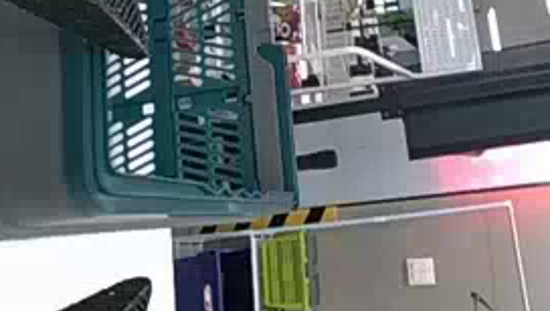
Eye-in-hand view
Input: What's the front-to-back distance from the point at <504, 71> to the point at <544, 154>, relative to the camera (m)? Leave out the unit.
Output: 0.63
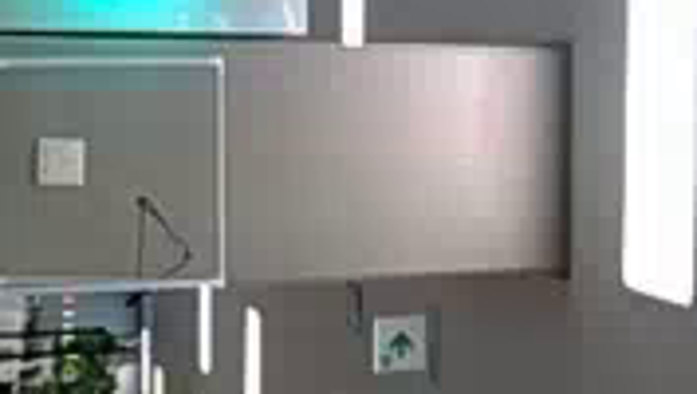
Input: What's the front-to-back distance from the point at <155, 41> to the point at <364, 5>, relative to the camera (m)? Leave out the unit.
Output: 2.09
